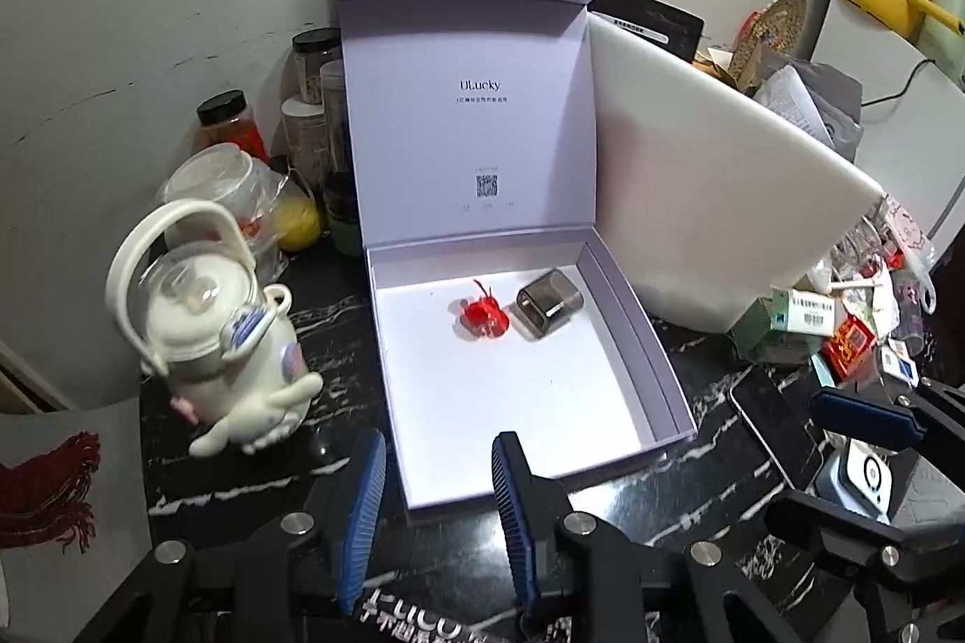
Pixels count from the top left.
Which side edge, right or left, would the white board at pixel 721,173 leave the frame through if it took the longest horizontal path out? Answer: Left.
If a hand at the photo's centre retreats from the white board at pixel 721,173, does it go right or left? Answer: Left.
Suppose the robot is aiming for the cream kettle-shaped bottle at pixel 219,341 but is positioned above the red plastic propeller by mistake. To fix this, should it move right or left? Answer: Left.
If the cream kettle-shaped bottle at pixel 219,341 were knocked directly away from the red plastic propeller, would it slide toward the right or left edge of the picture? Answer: Left.
